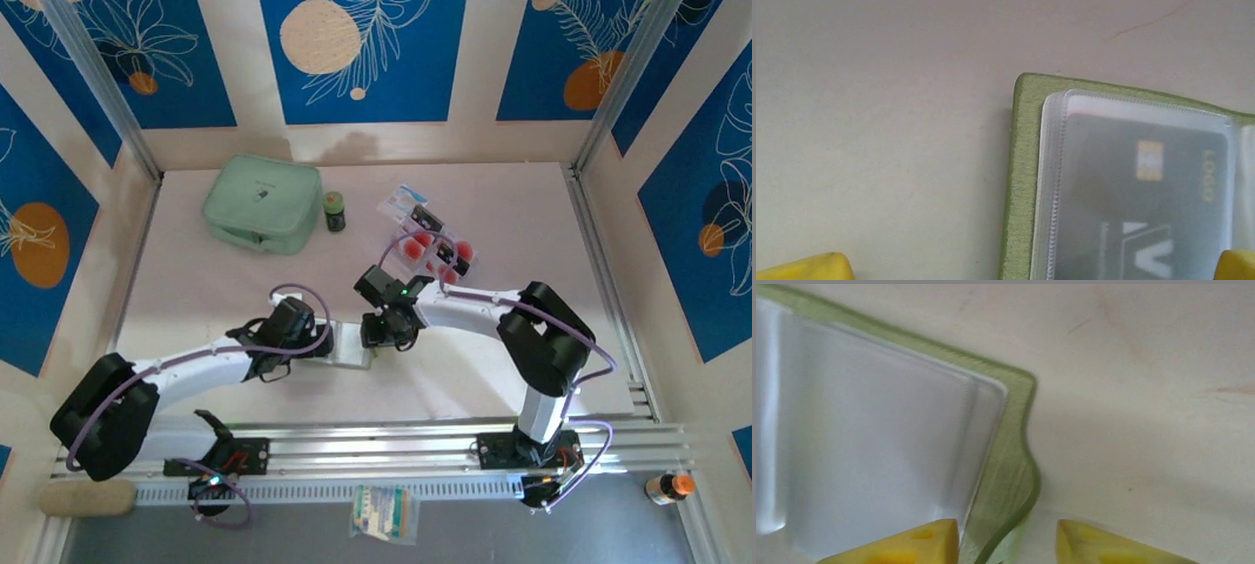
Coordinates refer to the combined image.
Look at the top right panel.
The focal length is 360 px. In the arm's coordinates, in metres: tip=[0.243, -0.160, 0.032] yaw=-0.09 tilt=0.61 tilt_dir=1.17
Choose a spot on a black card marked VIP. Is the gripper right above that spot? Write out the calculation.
Black card marked VIP: pixel (1152, 257)
Going straight down, the gripper lands at: (1032, 270)
Gap right in the image ≈ 0.034 m
Gap up in the image ≈ 0.002 m
Image right, in the arm's axes = (cos(yaw), sin(yaw)) = (cos(-0.09), sin(-0.09)) = (0.996, -0.090)
Image up, in the arm's axes = (-sin(yaw), cos(yaw)) = (0.090, 0.996)
Move = gap right × image right + gap up × image up = 0.034 × (0.996, -0.090) + 0.002 × (0.090, 0.996) = (0.034, -0.001) m
Target = tip + move = (0.243, -0.160) + (0.034, -0.001) = (0.277, -0.161) m
Length of the move = √(0.034² + (-0.001)²) = 0.034 m
Lined up (within 0.02 m)? 0.034 ≥ 0.02, so no
